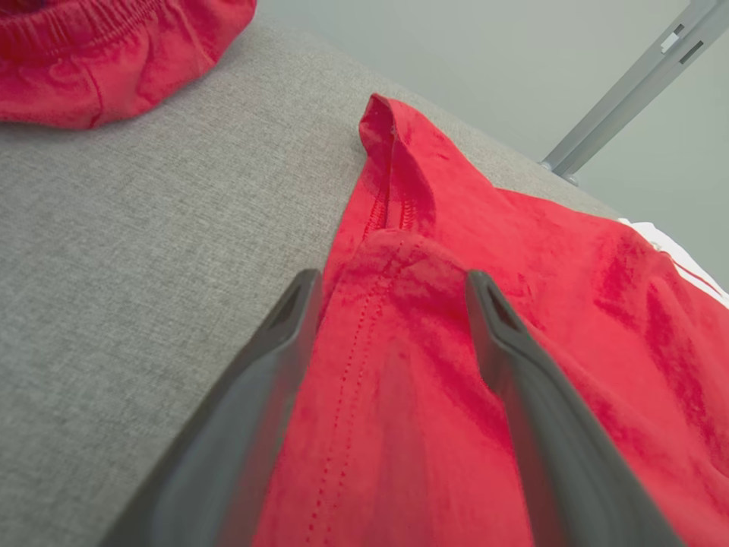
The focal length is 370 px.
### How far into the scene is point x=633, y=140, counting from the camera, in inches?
I'd say 23.1 inches.

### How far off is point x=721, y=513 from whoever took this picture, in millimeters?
Point x=721, y=513 sits about 140 millimeters away.

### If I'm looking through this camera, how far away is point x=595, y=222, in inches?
Roughly 9.1 inches.

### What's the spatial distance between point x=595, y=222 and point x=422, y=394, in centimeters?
17.9 centimeters or so.

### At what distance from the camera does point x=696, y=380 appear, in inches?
I'd say 7.1 inches.

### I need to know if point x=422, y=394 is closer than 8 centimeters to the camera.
Nope

